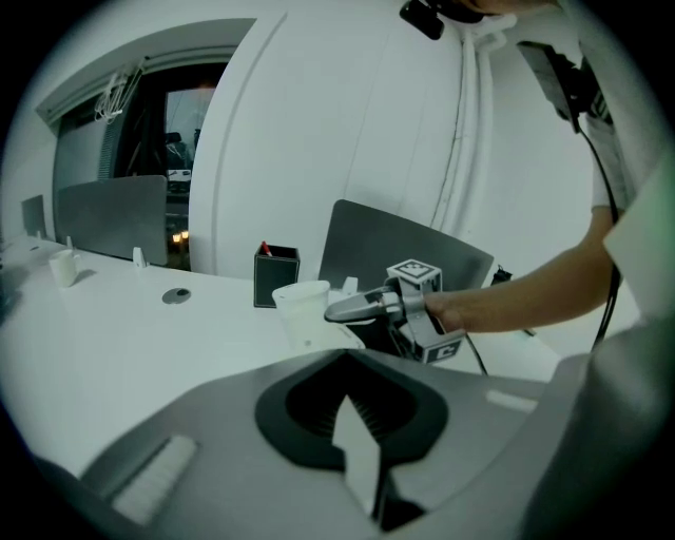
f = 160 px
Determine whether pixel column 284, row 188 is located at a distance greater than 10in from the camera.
yes
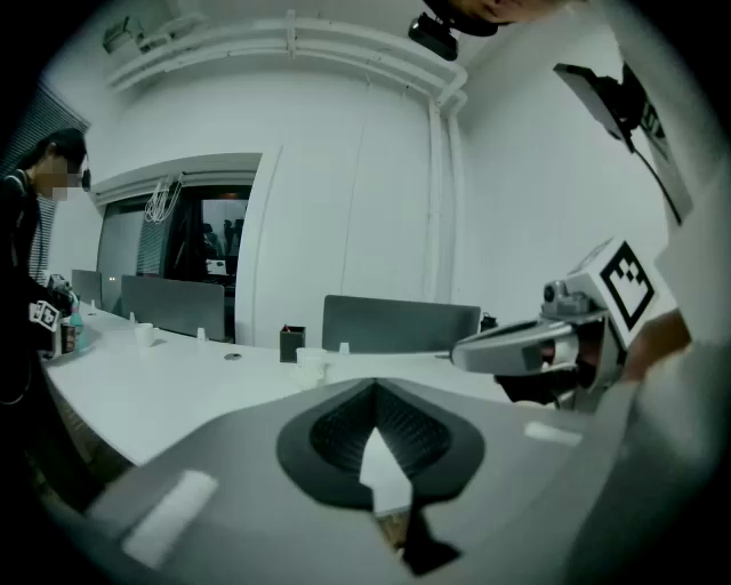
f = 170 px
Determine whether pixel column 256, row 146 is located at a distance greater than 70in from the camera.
no
